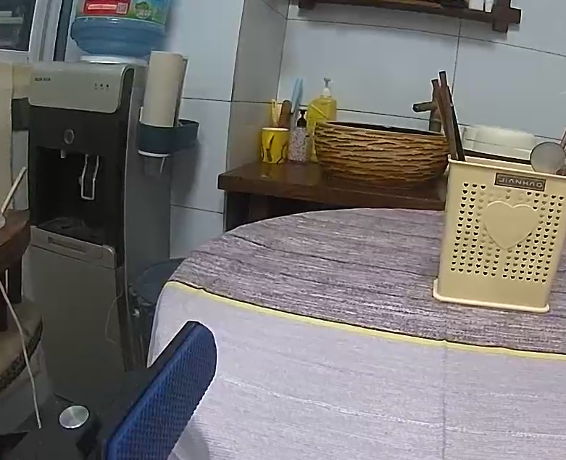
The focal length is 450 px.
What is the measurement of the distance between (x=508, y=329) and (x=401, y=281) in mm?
145

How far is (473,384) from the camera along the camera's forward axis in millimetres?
305

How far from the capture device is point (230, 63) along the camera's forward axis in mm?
1093

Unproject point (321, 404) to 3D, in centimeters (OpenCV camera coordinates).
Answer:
(2.2, 12.0, 29.1)

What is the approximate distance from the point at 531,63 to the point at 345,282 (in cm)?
119.8

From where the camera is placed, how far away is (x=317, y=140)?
1.14 metres

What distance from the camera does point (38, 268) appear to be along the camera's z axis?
1067mm

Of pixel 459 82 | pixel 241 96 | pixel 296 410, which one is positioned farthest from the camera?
pixel 459 82

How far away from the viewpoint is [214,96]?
112.6cm

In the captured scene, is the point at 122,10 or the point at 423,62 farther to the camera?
the point at 423,62

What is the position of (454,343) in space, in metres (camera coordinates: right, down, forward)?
(0.149, 0.105, 0.369)

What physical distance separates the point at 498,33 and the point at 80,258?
1.41 m

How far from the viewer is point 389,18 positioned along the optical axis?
1316 millimetres

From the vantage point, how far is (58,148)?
0.97 meters

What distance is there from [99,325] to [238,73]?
738 millimetres

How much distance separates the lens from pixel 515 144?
88.3cm

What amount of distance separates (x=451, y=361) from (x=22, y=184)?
1.08 metres

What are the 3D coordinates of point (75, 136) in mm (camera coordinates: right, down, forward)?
(-499, -202, 948)

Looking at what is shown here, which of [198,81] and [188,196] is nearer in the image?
[198,81]

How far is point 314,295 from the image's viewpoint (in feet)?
1.51

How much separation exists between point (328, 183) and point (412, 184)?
0.691 feet

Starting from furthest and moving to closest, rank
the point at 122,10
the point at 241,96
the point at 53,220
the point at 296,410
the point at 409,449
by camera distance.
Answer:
the point at 241,96
the point at 53,220
the point at 122,10
the point at 296,410
the point at 409,449

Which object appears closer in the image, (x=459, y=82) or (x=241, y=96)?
(x=241, y=96)
